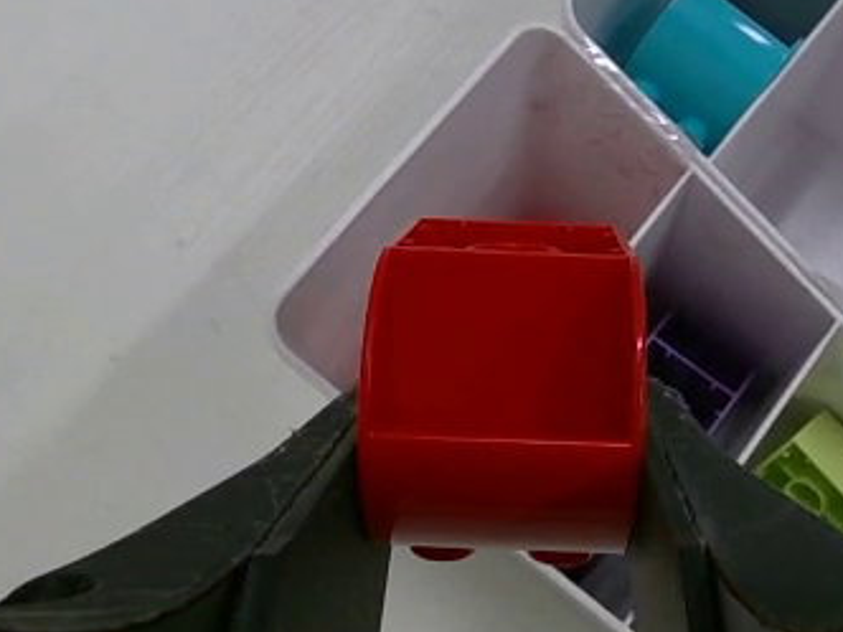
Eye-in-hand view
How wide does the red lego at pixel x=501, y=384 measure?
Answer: About 0.034 m.
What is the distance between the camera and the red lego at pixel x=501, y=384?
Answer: Looks like 0.120 m.
